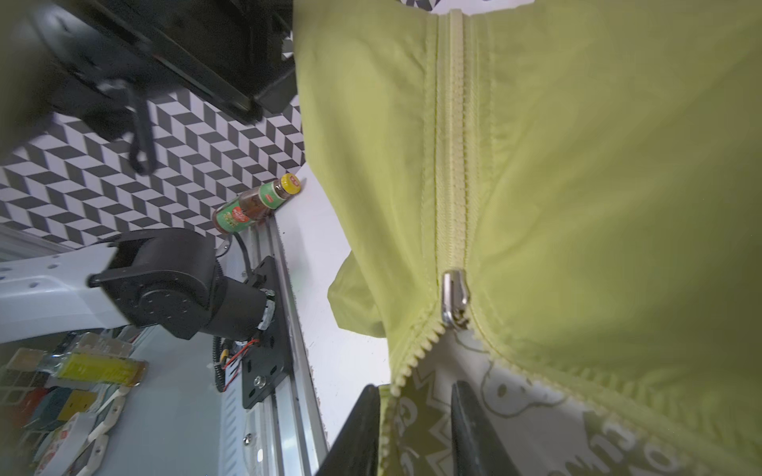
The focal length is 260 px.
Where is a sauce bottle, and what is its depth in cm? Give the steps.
Location: (255, 204)
Edge pixels: (216, 228), (296, 177)
Size in pixels = sqrt((296 - 216)^2 + (228 - 177)^2) = 95 px
Actual size ≈ 18.1 cm
Distance from the camera = focal length * actual size / size in pixels = 260 * 18.1 / 95 = 49.5 cm
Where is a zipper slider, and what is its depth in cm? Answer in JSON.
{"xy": [453, 278], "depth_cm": 9.5}
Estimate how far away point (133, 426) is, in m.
0.436
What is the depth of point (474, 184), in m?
0.102
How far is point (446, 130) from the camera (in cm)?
11.1
